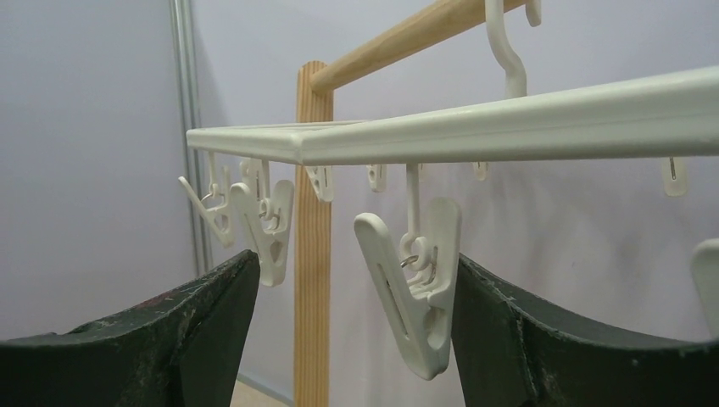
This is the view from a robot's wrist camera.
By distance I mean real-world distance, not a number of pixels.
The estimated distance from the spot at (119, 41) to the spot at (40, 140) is 25 cm.
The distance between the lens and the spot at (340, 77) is 41 cm.
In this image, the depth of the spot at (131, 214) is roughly 75 cm.
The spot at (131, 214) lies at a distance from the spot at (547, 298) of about 77 cm.
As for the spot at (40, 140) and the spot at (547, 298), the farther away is the spot at (40, 140).
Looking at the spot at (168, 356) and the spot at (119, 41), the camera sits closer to the spot at (168, 356).
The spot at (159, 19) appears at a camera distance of 79 cm.
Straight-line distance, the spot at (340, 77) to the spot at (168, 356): 38 cm.
